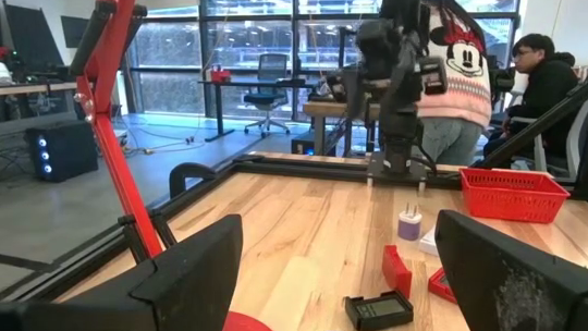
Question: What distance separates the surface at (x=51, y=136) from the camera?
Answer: It's roughly 328.6 centimetres from the lens.

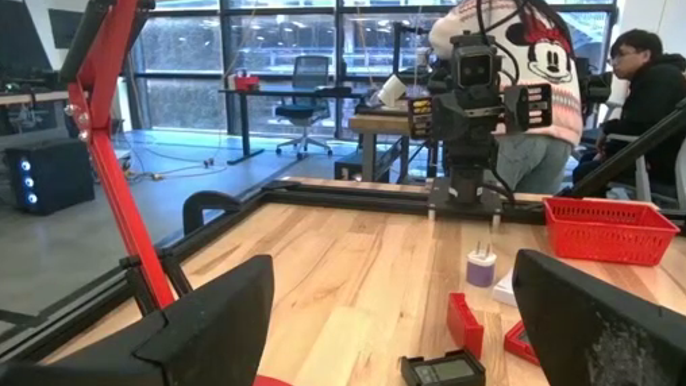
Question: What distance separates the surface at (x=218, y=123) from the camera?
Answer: It's roughly 490.7 centimetres from the lens.

